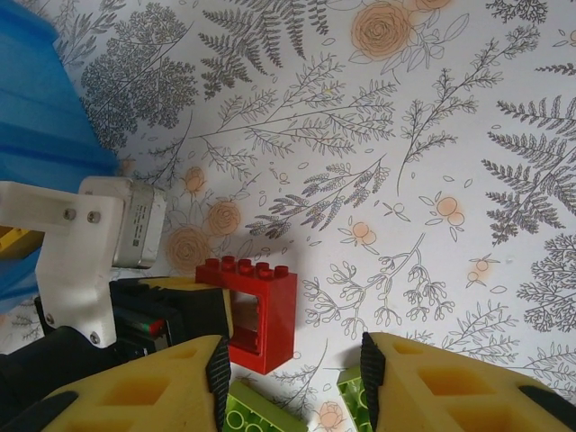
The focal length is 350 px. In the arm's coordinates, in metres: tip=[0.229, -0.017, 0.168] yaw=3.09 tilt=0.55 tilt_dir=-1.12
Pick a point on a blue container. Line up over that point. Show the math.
Blue container: pixel (36, 108)
Going straight down, the gripper lands at: (356, 274)
Gap right in the image ≈ -0.218 m
Gap up in the image ≈ 0.122 m
Image right, in the arm's axes = (cos(yaw), sin(yaw)) = (cos(3.09), sin(3.09)) = (-0.999, 0.052)
Image up, in the arm's axes = (-sin(yaw), cos(yaw)) = (-0.052, -0.999)
Move = gap right × image right + gap up × image up = -0.218 × (-0.999, 0.052) + 0.122 × (-0.052, -0.999) = (0.211, -0.133) m
New position = tip + move = (0.229, -0.017) + (0.211, -0.133) = (0.440, -0.150) m
Length of the move = √(0.211² + (-0.133)²) = 0.249 m
Lined up before moving (within 0.02 m)? 0.249 ≥ 0.02, so no
